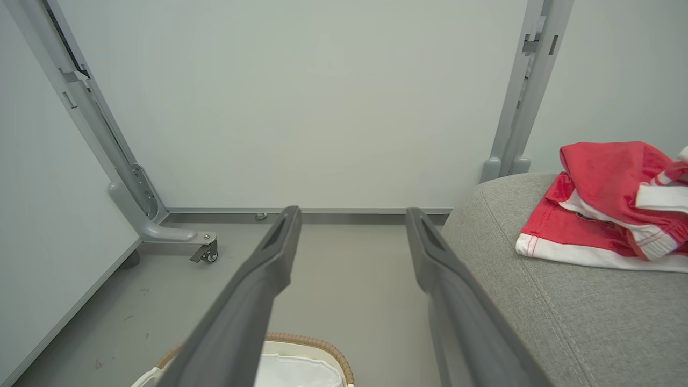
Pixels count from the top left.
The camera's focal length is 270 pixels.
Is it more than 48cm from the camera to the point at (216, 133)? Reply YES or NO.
YES
